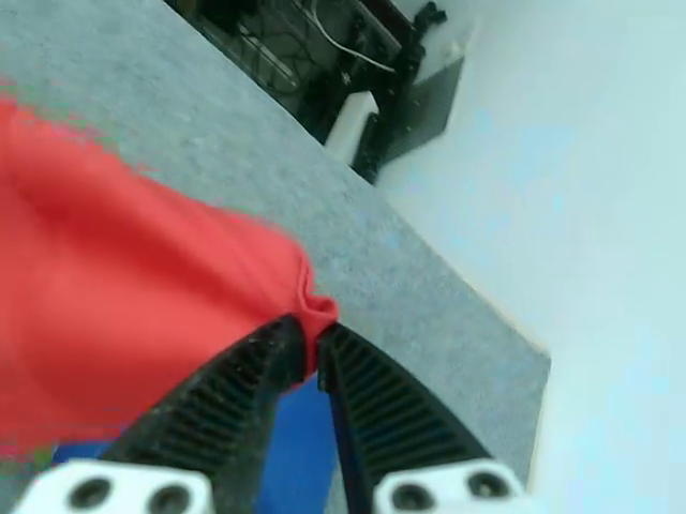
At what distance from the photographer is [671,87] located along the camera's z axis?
24.46 inches

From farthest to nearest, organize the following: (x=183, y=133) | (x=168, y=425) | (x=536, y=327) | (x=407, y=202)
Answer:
(x=407, y=202) → (x=536, y=327) → (x=183, y=133) → (x=168, y=425)

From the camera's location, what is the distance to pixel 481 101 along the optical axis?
0.95m

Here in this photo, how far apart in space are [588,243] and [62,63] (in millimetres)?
576

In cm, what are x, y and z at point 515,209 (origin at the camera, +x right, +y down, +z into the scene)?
(26.8, -6.4, 73.3)

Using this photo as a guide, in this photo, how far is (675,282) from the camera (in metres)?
0.50

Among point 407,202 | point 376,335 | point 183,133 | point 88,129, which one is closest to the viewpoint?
point 88,129

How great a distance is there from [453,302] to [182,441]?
1.387 feet

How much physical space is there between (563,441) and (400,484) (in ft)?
1.66

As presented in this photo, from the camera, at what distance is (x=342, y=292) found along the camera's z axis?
15.94 inches

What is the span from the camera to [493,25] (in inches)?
42.10

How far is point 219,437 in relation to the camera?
88 millimetres

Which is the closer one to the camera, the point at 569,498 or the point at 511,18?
the point at 569,498

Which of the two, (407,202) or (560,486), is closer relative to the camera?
(560,486)

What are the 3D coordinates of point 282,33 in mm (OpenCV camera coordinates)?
(-145, -577, 1289)

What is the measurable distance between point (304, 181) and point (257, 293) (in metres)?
0.26

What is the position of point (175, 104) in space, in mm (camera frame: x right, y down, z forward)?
(-117, -107, 353)

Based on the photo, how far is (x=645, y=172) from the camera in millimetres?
590

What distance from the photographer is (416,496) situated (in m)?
0.07

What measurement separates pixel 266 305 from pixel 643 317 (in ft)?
1.60

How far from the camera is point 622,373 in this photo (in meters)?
0.49

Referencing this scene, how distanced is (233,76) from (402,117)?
2.817 ft

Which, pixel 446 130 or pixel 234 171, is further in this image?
pixel 446 130
